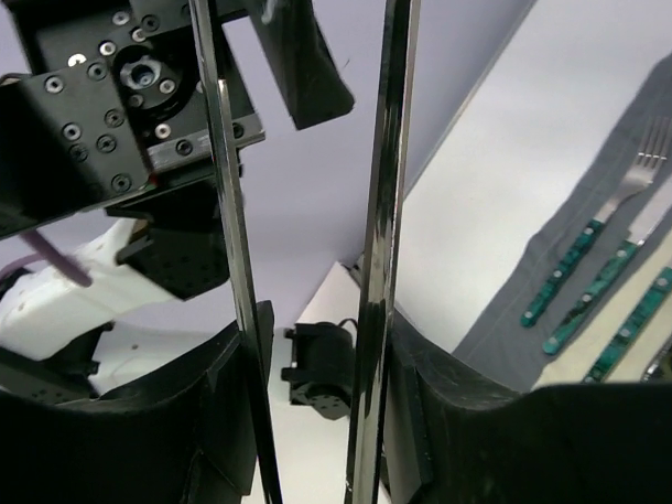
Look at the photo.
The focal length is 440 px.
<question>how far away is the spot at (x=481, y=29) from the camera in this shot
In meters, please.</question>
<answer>approx. 0.657 m</answer>
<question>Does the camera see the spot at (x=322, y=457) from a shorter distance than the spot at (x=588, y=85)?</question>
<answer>no</answer>
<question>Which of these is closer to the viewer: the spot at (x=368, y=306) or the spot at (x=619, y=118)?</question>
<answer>the spot at (x=368, y=306)</answer>
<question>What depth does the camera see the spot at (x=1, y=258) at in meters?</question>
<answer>approx. 0.608 m</answer>
